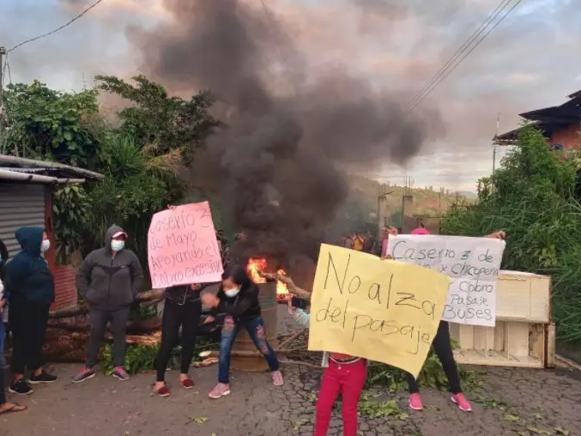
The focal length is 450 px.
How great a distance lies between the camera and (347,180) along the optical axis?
74.5 ft

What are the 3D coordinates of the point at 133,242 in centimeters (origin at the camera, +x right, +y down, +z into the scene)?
(-455, 71, 1304)

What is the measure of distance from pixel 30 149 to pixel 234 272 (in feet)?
26.9

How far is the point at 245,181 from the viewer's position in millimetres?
19148

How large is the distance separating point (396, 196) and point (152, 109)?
58.5 m

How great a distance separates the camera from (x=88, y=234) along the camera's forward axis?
1144 cm

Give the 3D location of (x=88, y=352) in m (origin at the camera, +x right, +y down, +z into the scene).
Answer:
(-2.32, 1.55, 5.17)

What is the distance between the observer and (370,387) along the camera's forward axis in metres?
4.97

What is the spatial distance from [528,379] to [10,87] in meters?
14.0

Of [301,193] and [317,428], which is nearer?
[317,428]

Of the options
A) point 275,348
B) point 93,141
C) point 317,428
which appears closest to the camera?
point 317,428

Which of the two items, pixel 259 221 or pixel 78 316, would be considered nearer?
pixel 78 316

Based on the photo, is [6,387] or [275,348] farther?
[275,348]

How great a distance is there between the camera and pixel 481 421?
4241 mm

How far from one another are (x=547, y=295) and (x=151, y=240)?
4.89m

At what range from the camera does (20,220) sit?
7.23 metres

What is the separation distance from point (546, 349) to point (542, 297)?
66 cm

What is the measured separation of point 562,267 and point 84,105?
12633mm

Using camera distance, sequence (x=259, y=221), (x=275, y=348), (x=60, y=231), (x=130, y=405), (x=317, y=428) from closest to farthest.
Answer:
(x=317, y=428), (x=130, y=405), (x=275, y=348), (x=60, y=231), (x=259, y=221)

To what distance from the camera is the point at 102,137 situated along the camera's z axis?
11.7 meters

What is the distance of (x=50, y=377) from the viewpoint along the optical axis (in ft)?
16.6

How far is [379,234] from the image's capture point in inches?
1036

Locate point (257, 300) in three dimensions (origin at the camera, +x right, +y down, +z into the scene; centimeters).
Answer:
(-36, 91, 497)
